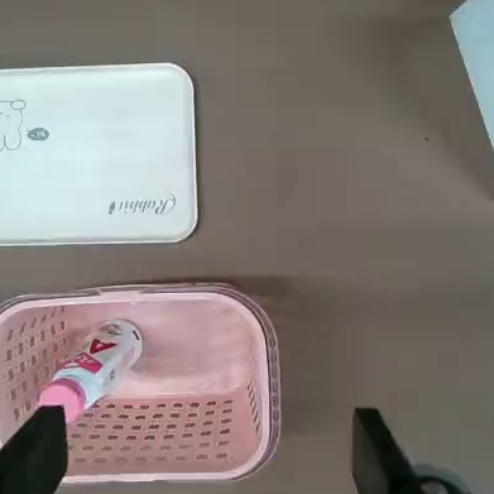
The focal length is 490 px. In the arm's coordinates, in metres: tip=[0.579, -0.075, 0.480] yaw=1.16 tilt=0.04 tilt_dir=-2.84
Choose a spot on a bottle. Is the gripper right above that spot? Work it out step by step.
Bottle: at (90, 368)
Spot straight below the gripper: (247, 258)
Error right in the picture ≈ -0.155 m
Error up in the picture ≈ -0.096 m
Picture right, in the arm's axes = (cos(yaw), sin(yaw)) = (cos(1.16), sin(1.16)) = (0.399, 0.917)
Picture up, in the arm's axes = (-sin(yaw), cos(yaw)) = (-0.917, 0.399)
Move = error right × picture right + error up × picture up = -0.155 × (0.399, 0.917) + (-0.096) × (-0.917, 0.399) = (0.026, -0.180) m
New position = tip + move = (0.579, -0.075) + (0.026, -0.180) = (0.605, -0.255) m
Distance to move = √(0.026² + (-0.180)²) = 0.182 m
Lined up (within 0.02 m)? 0.182 ≥ 0.02, so no
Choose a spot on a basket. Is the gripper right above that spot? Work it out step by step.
Basket: at (257, 363)
Spot straight below the gripper: (247, 258)
Error right in the picture ≈ 0.014 m
Error up in the picture ≈ -0.094 m
Picture right, in the arm's axes = (cos(yaw), sin(yaw)) = (cos(1.16), sin(1.16)) = (0.399, 0.917)
Picture up, in the arm's axes = (-sin(yaw), cos(yaw)) = (-0.917, 0.399)
Move = error right × picture right + error up × picture up = 0.014 × (0.399, 0.917) + (-0.094) × (-0.917, 0.399) = (0.092, -0.025) m
New position = tip + move = (0.579, -0.075) + (0.092, -0.025) = (0.671, -0.100) m
Distance to move = √(0.092² + (-0.025)²) = 0.095 m
Lined up (within 0.02 m)? 0.095 ≥ 0.02, so no
